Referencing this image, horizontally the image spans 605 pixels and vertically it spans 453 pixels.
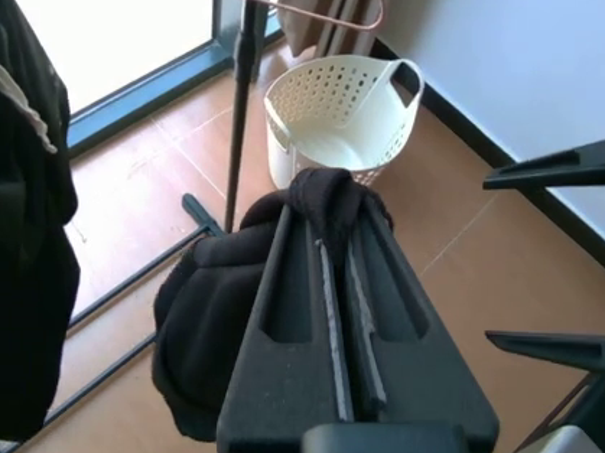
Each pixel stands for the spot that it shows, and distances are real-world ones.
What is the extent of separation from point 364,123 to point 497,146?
49.9cm

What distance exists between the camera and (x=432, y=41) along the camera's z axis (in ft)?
5.235

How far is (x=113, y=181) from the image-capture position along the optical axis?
1.473m

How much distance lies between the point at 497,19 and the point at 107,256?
4.415 ft

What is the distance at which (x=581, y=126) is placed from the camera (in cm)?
141.5

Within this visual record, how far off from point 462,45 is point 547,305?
34.70 inches

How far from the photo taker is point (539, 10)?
130.1 centimetres

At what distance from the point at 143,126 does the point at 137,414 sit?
3.017 feet

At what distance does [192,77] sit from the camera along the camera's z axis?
1637 millimetres

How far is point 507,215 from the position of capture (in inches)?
64.98

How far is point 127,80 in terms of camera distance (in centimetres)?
157.7

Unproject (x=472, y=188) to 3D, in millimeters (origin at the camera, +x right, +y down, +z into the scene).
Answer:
(603, -137, 1679)

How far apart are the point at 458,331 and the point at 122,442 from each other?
3.212ft

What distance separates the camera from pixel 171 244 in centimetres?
140.1

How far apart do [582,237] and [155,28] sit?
5.234 ft

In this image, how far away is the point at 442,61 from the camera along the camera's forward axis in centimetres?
161.6

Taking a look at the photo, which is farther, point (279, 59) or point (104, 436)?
point (279, 59)

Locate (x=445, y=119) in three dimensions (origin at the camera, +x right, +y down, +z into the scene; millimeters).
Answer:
(527, -399, 1747)

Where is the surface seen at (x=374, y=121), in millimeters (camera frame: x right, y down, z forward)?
(230, -337, 1514)
